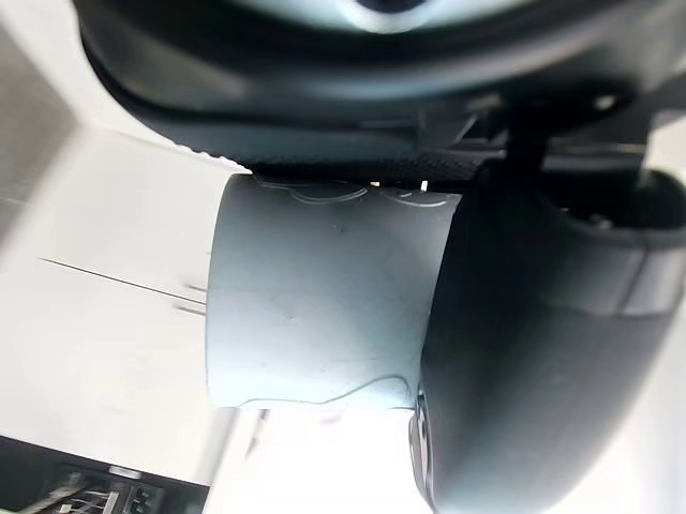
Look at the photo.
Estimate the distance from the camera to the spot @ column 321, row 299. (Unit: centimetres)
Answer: 7.1
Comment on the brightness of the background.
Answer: Very bright, washed out in places
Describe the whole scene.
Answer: A smooth grey-blue, cylinder-like object sits in the middle, next to large dark, rounded parts along the top and right. Behind it is a bright white surface with a thin dark line on the left. A dark area with some small, unclear items shows in the bottom left corner.
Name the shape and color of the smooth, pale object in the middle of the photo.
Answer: A grey-blue cylinder-like shape
